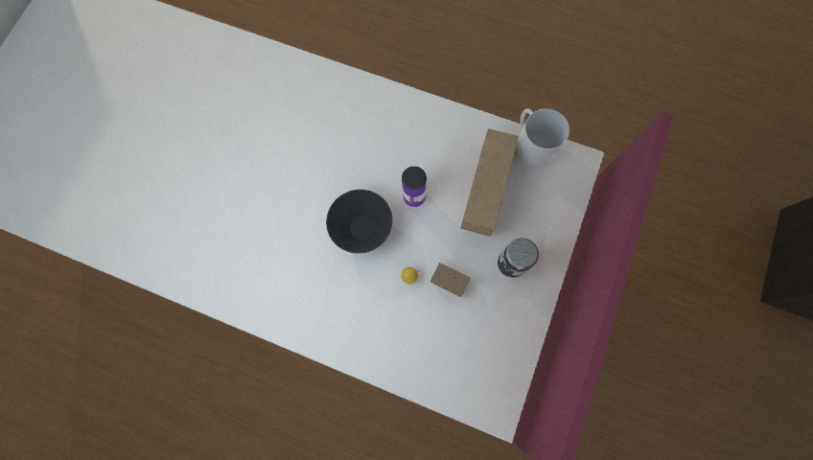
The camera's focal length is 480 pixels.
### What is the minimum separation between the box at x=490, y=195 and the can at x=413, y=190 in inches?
4

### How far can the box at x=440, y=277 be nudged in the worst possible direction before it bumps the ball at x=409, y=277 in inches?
1

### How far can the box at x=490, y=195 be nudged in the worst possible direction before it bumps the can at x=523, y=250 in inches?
2

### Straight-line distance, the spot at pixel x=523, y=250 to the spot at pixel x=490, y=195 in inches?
6

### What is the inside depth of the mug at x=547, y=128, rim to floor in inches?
4

